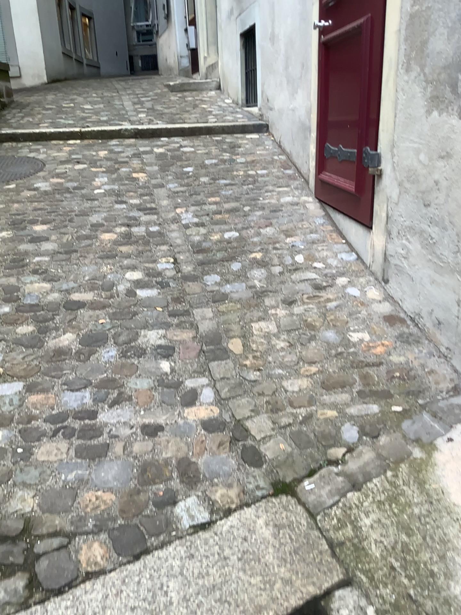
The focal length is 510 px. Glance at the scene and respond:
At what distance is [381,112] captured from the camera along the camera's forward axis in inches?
84.4

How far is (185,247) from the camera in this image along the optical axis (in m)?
2.70

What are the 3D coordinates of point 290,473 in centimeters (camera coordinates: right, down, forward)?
(18, 50, 149)

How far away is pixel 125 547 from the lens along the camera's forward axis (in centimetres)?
126

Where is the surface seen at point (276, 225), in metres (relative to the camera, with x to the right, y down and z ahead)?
(0.26, -0.42, 2.89)

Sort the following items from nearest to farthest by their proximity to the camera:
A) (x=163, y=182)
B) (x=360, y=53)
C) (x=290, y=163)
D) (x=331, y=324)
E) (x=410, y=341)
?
(x=410, y=341) < (x=331, y=324) < (x=360, y=53) < (x=163, y=182) < (x=290, y=163)

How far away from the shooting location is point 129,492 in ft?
4.65

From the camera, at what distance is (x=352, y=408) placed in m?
1.68

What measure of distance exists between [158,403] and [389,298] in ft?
3.60

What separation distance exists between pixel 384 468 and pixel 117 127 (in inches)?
163

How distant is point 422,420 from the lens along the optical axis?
1.61 metres

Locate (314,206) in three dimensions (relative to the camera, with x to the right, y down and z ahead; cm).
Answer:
(52, -58, 312)

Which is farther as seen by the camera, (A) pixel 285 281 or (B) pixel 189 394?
(A) pixel 285 281

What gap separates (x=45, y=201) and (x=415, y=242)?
7.51 ft

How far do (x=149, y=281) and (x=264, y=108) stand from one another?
2.97 meters

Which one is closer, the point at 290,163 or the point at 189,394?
the point at 189,394

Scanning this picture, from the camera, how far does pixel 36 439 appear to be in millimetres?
1576

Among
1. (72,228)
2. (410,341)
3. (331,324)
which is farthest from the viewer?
(72,228)

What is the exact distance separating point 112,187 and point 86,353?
1806 millimetres

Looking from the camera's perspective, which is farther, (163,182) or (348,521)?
(163,182)

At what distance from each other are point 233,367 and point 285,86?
280cm

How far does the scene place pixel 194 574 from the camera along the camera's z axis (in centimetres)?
121

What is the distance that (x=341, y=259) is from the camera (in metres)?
2.52
